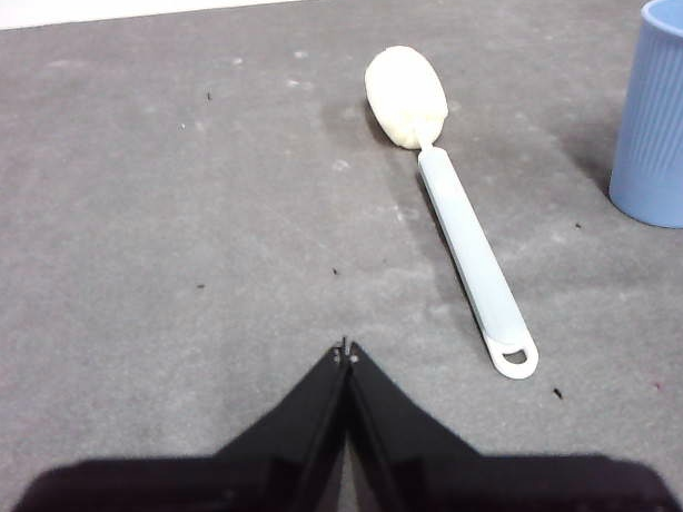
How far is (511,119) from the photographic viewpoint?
399 mm

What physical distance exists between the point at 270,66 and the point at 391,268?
1.027 ft

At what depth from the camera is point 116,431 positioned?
210mm

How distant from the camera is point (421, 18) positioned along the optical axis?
59.2 cm

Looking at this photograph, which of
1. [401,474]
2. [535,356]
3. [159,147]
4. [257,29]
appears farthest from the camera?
[257,29]

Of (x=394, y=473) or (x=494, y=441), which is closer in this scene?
(x=394, y=473)

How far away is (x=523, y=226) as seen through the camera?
11.76 inches

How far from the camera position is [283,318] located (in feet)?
0.827

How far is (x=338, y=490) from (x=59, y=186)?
32.2 centimetres

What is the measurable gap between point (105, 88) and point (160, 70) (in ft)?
0.185

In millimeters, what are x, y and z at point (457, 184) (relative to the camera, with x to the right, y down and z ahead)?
(69, -42, 298)

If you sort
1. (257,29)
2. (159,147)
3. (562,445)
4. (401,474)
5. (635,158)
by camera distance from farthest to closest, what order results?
(257,29) > (159,147) > (635,158) > (562,445) > (401,474)

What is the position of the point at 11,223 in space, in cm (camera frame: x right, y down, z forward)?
(-20.8, -2.1, 32.2)

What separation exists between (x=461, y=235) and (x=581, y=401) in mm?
100

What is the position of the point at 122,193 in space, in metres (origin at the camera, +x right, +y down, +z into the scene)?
(-0.147, -0.042, 0.343)

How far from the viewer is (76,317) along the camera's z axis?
10.19 inches

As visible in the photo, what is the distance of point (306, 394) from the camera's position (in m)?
0.100

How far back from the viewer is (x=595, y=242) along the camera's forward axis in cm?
28.5

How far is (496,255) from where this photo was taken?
280 millimetres

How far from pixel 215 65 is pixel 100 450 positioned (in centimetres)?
40.8

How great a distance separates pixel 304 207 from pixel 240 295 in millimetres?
82

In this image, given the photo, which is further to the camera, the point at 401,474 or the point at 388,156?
the point at 388,156

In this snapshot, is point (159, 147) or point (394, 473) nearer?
point (394, 473)
